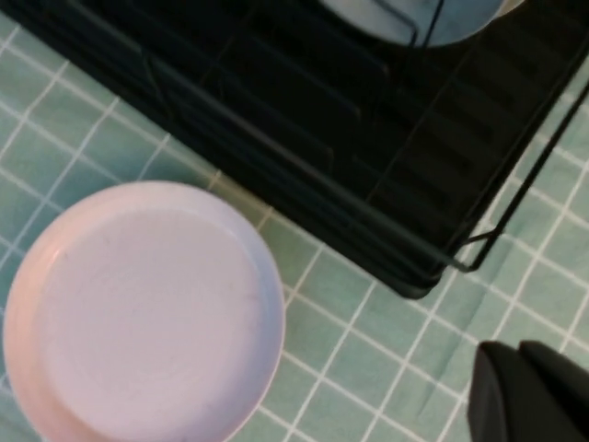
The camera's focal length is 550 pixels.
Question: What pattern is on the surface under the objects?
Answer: It has a grid of thin white lines over a pale green background.

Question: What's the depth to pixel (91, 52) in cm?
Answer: 44.3 cm

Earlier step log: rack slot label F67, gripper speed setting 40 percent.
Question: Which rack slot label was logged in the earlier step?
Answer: F67

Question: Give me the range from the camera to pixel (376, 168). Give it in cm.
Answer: 44.3 cm

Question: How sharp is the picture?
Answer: Somewhat soft and blurry.

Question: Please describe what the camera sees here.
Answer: A pale, round plate sits on a green surface with a white grid, next to a black dish rack. Another pale, rounded dish is partly visible in the rack at the top edge. The dark tip of a gripper shows in the lower right corner.

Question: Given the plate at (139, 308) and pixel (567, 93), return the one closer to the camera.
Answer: the plate at (139, 308)

